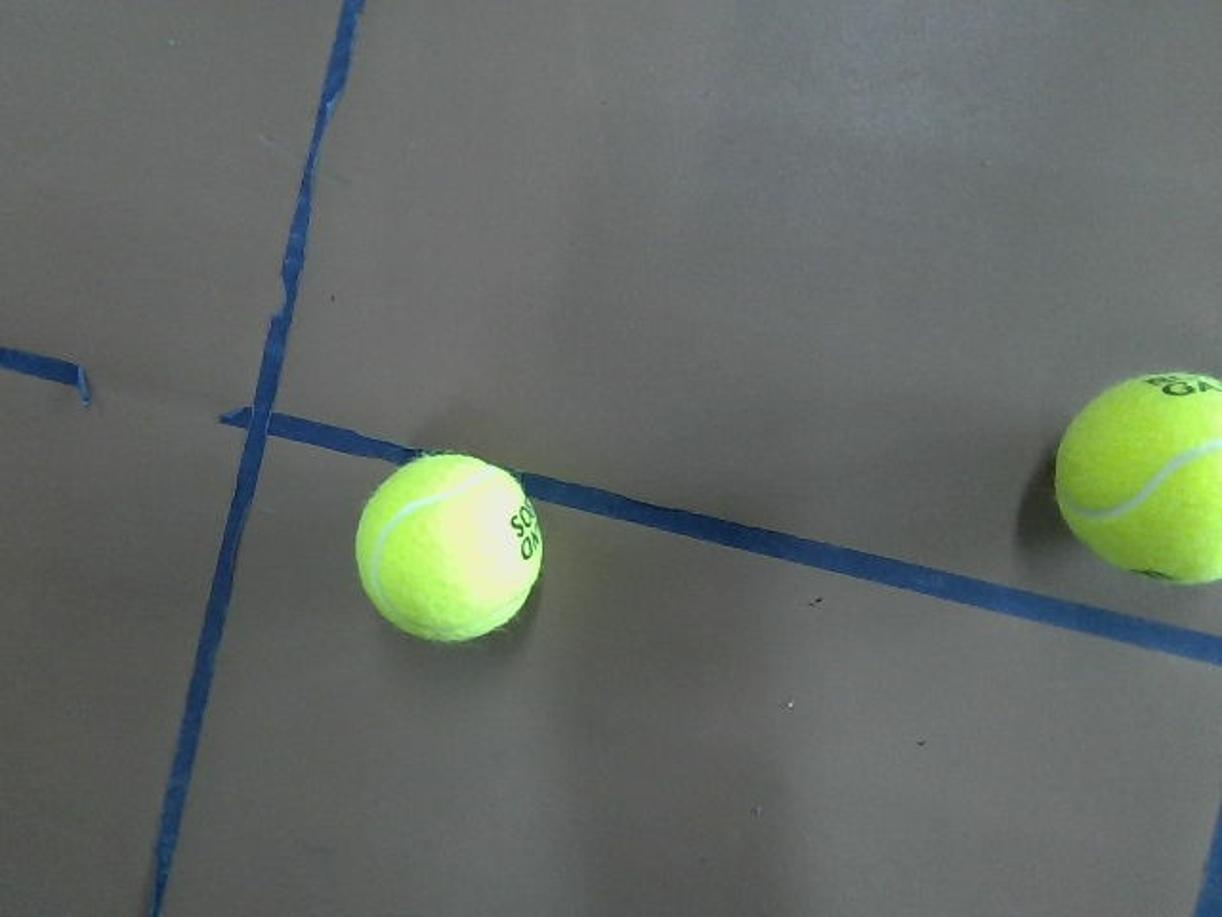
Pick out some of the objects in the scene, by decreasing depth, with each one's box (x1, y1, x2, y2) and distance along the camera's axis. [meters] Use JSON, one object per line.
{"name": "yellow tennis ball", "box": [355, 455, 542, 642], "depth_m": 0.300}
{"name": "yellow tennis ball", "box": [1056, 373, 1222, 585], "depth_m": 0.268}

